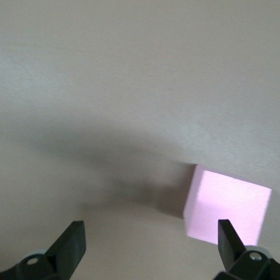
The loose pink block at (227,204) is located 2.8 in from the end effector's fingertips.
